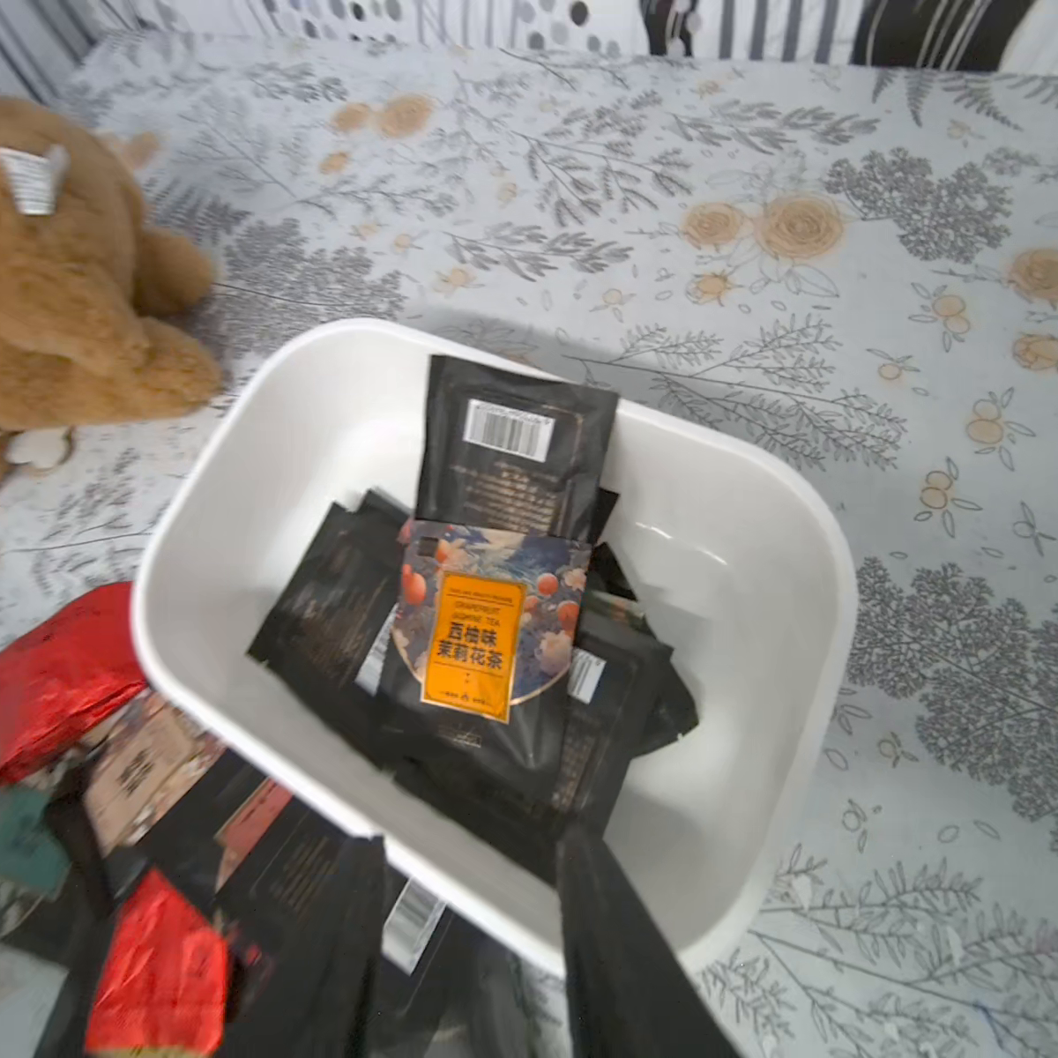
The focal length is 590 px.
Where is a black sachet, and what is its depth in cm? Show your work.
Pixel: (518, 435)
Endpoints: (425, 436), (603, 462)
Apparent size = sqrt((603 - 425)^2 + (462 - 436)^2) = 180 px
Actual size: about 7.3 cm
Distance = focal length * actual size / apparent size = 590 * 7.3 / 180 = 23.9 cm
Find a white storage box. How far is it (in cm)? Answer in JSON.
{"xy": [724, 534], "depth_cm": 23.8}
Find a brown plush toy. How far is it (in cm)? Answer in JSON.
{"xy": [13, 299], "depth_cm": 26.3}
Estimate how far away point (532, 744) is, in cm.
22.0
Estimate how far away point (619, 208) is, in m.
0.33
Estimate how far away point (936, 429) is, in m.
0.25
